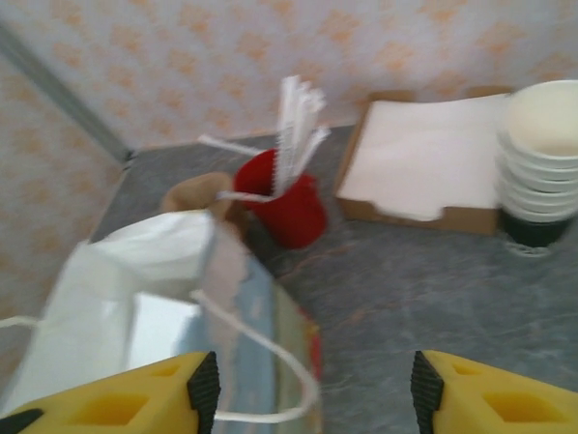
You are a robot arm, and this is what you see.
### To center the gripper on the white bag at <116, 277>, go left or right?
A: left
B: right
A

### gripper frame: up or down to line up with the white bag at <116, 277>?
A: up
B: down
B

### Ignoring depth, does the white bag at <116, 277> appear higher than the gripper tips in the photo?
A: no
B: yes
B

